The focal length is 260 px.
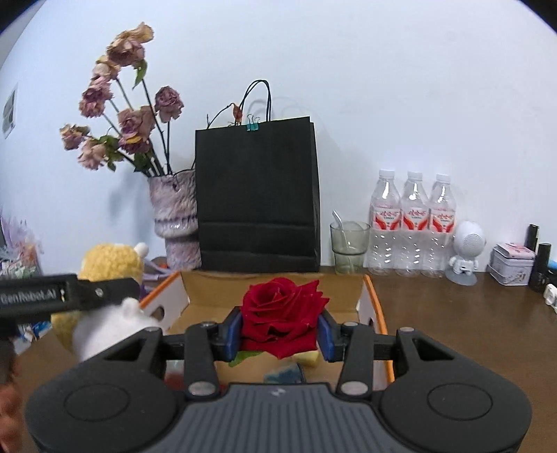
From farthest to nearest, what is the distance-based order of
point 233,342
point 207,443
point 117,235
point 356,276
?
point 117,235 → point 356,276 → point 233,342 → point 207,443

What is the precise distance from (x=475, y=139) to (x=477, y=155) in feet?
0.120

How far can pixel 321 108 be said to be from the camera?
0.489m

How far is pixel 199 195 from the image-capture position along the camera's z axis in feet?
1.684

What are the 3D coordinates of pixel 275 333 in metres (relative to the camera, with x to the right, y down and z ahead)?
(-0.002, 0.038, 0.117)

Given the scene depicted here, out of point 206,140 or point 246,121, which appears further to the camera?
point 246,121

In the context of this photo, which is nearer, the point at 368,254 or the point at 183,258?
the point at 368,254

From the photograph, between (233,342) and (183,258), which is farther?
(183,258)

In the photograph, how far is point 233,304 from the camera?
0.446 meters

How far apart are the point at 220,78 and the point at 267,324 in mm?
616

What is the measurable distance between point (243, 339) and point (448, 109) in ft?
1.929

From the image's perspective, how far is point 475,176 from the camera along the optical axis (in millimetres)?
438

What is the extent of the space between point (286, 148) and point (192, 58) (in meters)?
0.401

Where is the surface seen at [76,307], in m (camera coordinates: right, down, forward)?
(-0.111, 0.031, 0.106)

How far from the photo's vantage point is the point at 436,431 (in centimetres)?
3.6

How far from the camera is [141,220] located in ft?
2.400

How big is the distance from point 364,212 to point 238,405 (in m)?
0.549

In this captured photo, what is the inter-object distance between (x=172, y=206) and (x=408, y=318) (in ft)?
1.712

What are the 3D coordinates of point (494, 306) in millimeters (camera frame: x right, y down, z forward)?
(417, 107, 365)

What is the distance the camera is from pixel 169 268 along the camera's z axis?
624 mm

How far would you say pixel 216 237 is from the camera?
1.751ft

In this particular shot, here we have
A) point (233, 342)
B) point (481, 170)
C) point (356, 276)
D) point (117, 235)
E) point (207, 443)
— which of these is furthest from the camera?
point (117, 235)

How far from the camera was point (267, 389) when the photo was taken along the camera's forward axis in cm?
5.6
